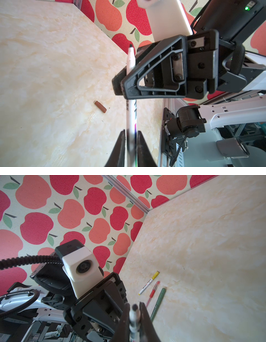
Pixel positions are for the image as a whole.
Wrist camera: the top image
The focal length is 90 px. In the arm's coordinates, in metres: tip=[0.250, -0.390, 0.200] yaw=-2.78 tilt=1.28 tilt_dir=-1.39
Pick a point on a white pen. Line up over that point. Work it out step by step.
White pen: at (131, 115)
Spot straight below the gripper: (86, 159)
Offset right in the picture ≈ -0.009 m (as if seen from straight overhead; perspective puts the point's pixel right of the landing spot)
Offset up in the picture ≈ 0.010 m
Picture right, in the arm's axes = (cos(yaw), sin(yaw)) = (cos(-2.78), sin(-2.78)) = (-0.935, -0.354)
Picture up, in the arm's axes = (-sin(yaw), cos(yaw)) = (0.354, -0.935)
Move = offset right × picture right + offset up × picture up = -0.009 × (-0.935, -0.354) + 0.010 × (0.354, -0.935) = (0.012, -0.006) m
Goal = tip + move = (0.250, -0.390) + (0.012, -0.006) = (0.262, -0.396) m
Length of the move = √(0.012² + (-0.006)²) = 0.013 m
Lined up to begin with (within 0.02 m)? 0.013 < 0.02, so yes
